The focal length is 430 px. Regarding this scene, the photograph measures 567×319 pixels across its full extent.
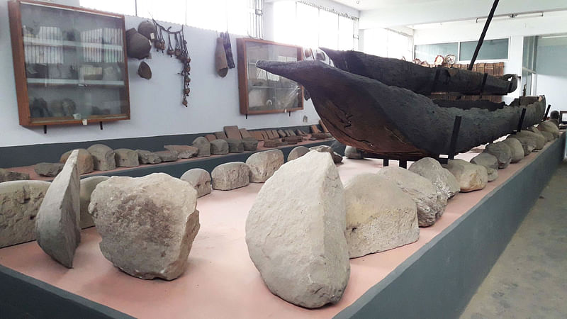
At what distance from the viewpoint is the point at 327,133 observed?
31.6ft

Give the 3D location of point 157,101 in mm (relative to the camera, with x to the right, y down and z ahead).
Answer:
(-1956, -898, 6672)

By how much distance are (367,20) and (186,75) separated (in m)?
7.70

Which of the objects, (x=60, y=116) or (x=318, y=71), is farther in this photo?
(x=60, y=116)

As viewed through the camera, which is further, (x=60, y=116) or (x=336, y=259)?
(x=60, y=116)

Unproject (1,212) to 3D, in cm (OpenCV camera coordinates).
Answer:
(-153, 29, 233)

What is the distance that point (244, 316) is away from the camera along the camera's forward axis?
1523 millimetres

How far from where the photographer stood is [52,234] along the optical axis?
2.02 metres

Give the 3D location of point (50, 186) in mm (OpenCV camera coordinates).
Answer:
(-1243, 146, 2291)

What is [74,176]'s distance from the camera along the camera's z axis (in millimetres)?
2240

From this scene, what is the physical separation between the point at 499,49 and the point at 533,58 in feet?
15.2

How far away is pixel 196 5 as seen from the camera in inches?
290

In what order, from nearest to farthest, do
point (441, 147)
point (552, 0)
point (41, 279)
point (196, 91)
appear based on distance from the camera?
point (41, 279) → point (441, 147) → point (196, 91) → point (552, 0)

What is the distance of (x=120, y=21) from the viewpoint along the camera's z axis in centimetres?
579

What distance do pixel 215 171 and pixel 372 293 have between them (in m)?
2.46

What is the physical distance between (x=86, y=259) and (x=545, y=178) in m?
6.59

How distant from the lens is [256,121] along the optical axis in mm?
8836

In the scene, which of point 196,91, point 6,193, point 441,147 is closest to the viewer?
point 6,193

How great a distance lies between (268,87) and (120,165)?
4.42 m

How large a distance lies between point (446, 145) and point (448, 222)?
1333 mm

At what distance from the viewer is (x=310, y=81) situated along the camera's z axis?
2.85 meters

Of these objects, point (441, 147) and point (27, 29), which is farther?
point (27, 29)

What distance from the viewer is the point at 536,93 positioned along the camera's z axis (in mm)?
20688
